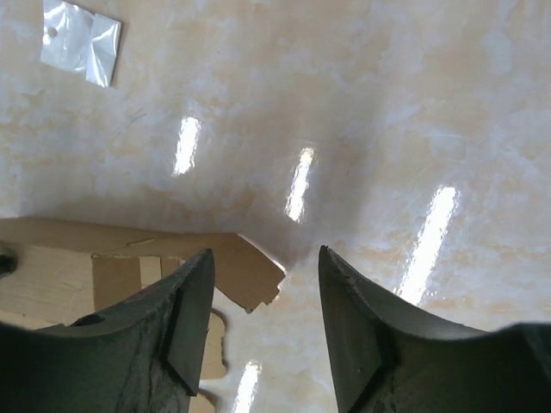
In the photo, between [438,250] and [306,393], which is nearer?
[438,250]

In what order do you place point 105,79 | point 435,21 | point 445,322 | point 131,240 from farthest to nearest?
point 105,79 > point 131,240 > point 435,21 > point 445,322

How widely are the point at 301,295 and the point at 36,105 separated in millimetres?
285

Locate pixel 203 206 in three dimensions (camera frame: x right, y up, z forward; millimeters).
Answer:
(-57, 3, 269)

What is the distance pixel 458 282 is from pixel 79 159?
318mm

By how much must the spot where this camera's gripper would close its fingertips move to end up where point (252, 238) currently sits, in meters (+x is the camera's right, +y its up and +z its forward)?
(-0.014, -0.003, 0.113)

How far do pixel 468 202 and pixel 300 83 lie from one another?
5.37 inches

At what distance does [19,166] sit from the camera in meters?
0.32

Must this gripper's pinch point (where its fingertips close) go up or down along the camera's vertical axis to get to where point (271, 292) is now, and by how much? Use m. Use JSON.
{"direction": "down", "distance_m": 0.034}

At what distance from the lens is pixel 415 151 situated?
8.64 inches

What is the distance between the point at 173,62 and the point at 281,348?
9.45 inches

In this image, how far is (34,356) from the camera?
0.04 meters

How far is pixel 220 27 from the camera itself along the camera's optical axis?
0.24 meters

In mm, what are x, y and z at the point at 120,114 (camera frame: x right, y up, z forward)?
(-127, 78, 275)

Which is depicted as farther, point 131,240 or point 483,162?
point 131,240

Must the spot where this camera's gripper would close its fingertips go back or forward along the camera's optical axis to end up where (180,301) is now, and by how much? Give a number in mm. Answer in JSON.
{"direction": "back", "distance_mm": 59}

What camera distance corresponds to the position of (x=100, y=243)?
0.728 ft

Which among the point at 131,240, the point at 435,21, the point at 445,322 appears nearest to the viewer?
the point at 445,322

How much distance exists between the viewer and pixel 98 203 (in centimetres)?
29.7

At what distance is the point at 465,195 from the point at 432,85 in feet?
0.24

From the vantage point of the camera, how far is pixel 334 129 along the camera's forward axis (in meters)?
0.23

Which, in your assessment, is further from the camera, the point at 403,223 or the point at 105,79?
the point at 105,79

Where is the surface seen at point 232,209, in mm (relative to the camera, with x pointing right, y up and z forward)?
(-33, 0, 263)

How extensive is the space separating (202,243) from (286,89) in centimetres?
12.2

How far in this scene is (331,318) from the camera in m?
0.12

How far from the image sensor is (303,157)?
0.24m

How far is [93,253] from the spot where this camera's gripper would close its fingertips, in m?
0.11
